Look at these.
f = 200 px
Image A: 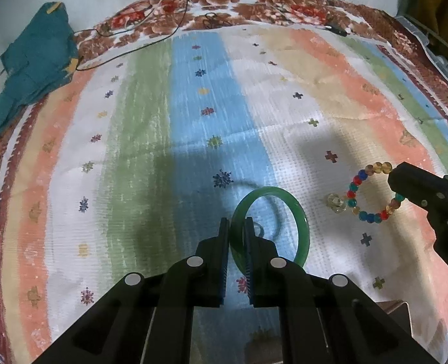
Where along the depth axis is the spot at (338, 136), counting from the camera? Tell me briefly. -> Roughly 24.3 cm from the viewpoint.
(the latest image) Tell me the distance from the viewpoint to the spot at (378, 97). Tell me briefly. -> 28.9 cm, roughly.
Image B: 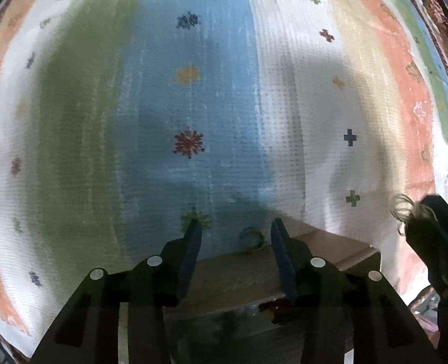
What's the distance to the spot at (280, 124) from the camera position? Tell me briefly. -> 14.7 cm or so.
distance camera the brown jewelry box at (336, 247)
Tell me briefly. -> 11.2 cm.
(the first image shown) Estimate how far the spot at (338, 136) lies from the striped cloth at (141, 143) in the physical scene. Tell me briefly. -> That's roughly 27.9 cm.
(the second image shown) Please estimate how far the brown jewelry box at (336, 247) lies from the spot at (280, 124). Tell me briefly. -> Best guess: 10.1 cm.
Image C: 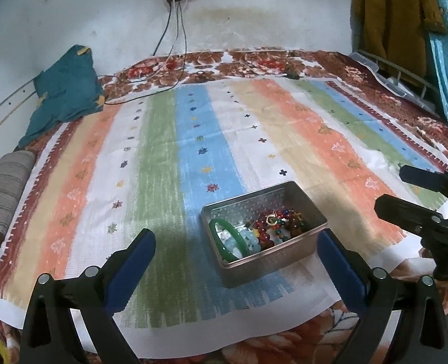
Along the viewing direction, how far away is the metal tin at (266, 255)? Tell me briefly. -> Estimated at 20.2 cm.
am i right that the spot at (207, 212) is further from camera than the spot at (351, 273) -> yes
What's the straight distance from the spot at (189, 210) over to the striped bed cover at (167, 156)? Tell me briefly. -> Just about 16.8 cm.
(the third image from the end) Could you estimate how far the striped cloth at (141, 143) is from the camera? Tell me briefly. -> 25.9 cm from the camera.
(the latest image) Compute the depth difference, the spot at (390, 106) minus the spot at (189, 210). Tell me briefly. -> It's 32.7 cm farther away.
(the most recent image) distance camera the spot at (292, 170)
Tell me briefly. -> 38.7 cm or so.
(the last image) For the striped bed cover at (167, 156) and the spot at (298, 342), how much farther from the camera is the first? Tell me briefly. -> I'd say 28.0 cm.
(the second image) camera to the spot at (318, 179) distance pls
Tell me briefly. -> Somewhere near 15.3 cm.
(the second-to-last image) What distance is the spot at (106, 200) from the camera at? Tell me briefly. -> Estimated at 12.9 cm.
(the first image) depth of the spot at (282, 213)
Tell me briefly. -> Maybe 20.4 cm.
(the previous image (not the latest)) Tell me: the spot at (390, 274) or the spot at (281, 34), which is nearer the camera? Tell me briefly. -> The spot at (281, 34).
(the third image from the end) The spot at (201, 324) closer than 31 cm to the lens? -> yes
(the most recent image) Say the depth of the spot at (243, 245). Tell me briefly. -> Maybe 27.6 cm.
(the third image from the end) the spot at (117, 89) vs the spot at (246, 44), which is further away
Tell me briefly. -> The spot at (246, 44) is further.
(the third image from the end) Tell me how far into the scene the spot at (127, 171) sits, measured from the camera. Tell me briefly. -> That's 23.7 cm.
